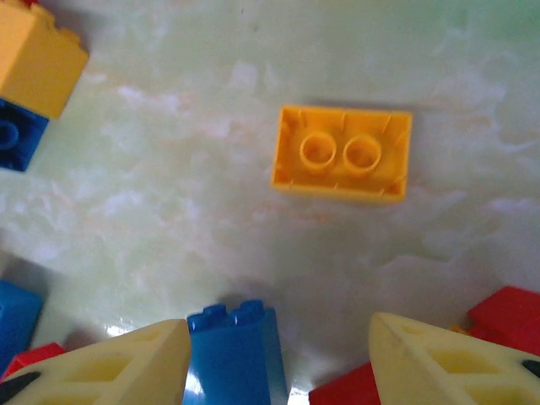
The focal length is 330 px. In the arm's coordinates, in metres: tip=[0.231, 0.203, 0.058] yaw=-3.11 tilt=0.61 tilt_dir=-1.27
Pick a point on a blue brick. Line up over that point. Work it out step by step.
Blue brick: at (232, 354)
Where the gripper would land: (299, 306)
Gap right in the image ≈ -0.018 m
Gap up in the image ≈ -0.011 m
Image right, in the arm's axes = (cos(yaw), sin(yaw)) = (cos(-3.11), sin(-3.11)) = (-1.000, -0.032)
Image up, in the arm's axes = (-sin(yaw), cos(yaw)) = (0.032, -1.000)
Move = gap right * image right + gap up * image up = -0.018 * (-1.000, -0.032) + (-0.011) * (0.032, -1.000) = (0.018, 0.012) m
New position = tip + move = (0.231, 0.203) + (0.018, 0.012) = (0.249, 0.215) m
Distance to move = sqrt(0.018^2 + 0.012^2) = 0.022 m
Lined up already (within 0.02 m)? 0.022 >= 0.02, so no
